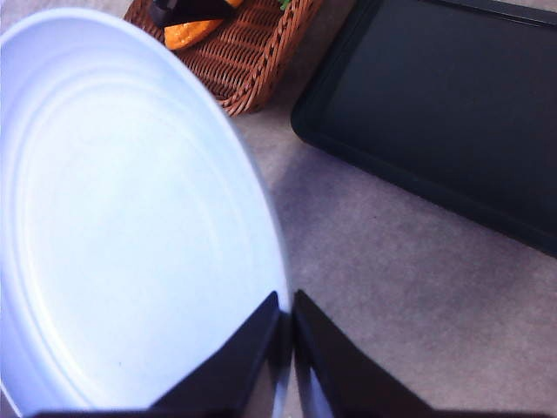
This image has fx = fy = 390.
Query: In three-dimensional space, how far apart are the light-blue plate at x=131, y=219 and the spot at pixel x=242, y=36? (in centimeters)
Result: 27.9 cm
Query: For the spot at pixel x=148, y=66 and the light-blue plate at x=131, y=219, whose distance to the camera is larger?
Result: The light-blue plate at x=131, y=219
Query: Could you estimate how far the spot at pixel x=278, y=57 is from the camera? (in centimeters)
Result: 31.1 cm
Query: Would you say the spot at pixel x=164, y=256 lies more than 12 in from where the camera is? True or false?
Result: False
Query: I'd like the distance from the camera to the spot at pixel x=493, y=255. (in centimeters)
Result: 26.4 cm
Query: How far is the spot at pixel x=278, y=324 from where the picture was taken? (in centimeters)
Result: 9.9 cm
